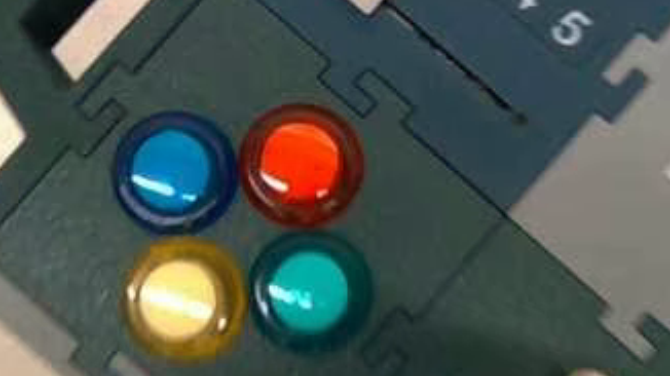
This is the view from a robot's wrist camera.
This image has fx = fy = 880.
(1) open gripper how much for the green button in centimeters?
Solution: 3.2 centimetres
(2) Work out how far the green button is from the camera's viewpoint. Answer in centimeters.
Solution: 22.5 centimetres
